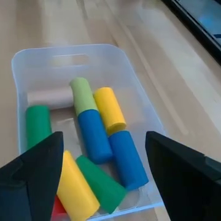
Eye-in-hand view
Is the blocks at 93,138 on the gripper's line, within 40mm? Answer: No.
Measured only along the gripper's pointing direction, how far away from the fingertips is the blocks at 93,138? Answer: About 112mm, forward only.
